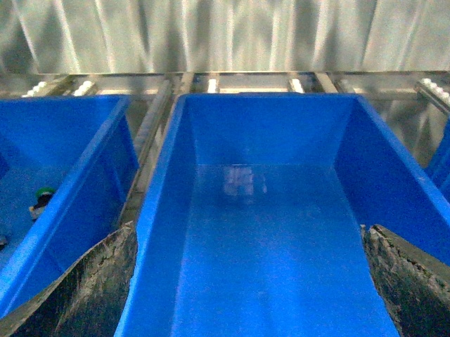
- fingertip plane to the box at (165, 176) (cm): 25.9
- lateral correction for the box at (165, 176): left
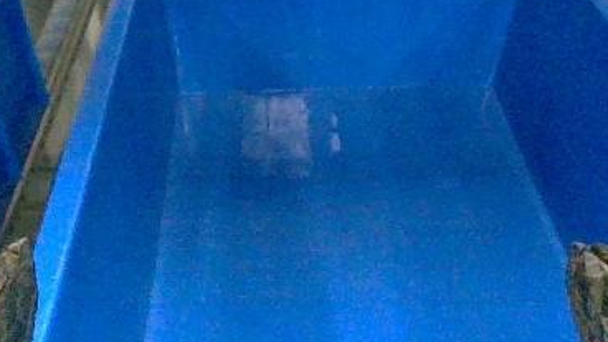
- fingertip plane to the box at (344, 260) (cm): 30.8
- lateral correction for the box at (344, 260): right
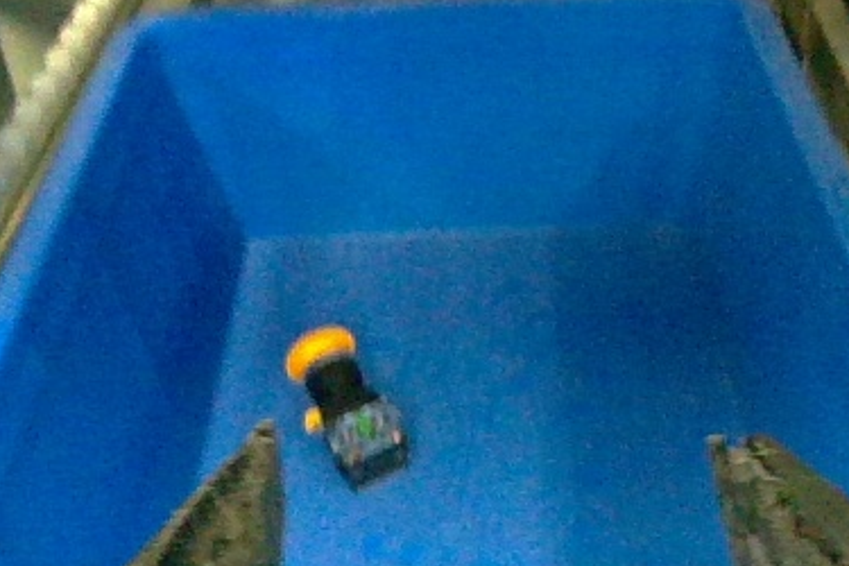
- fingertip plane to the yellow button at (336, 395) (cm): 29.6
- lateral correction for the yellow button at (336, 395): left
